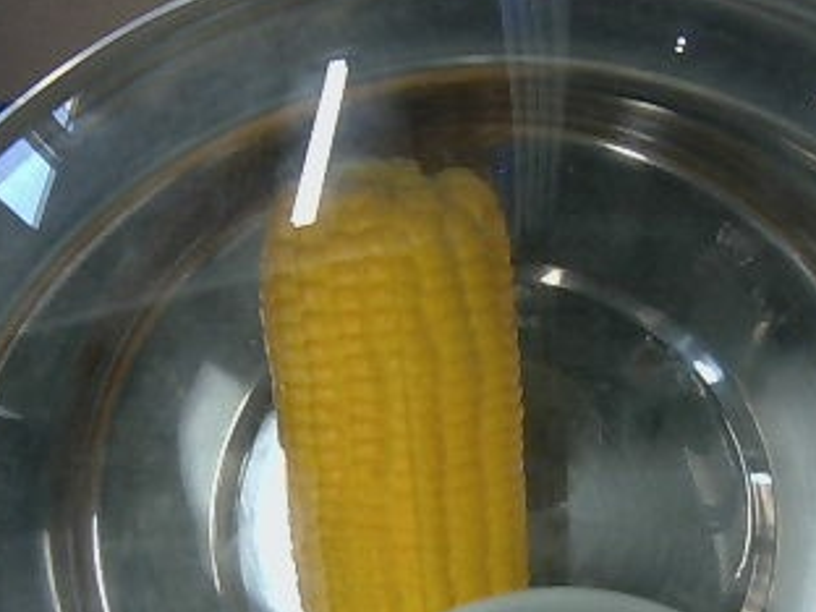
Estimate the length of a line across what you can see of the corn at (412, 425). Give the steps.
Actual span ≈ 4.6 cm
Opposite edges: (284, 441), (518, 412)
Span in pixels = √((518 - 284)² + (441 - 412)²) = 236 px
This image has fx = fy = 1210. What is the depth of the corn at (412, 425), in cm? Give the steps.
Distance from the camera = focal length · actual span / span in pixels = 1210 · 4.6 / 236 = 23.6 cm
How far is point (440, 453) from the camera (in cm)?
23.0
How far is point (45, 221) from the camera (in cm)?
19.0
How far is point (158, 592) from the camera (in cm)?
26.4
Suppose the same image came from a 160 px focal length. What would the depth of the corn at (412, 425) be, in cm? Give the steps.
Distance from the camera = focal length · actual span / span in pixels = 160 · 4.6 / 236 = 3.1 cm
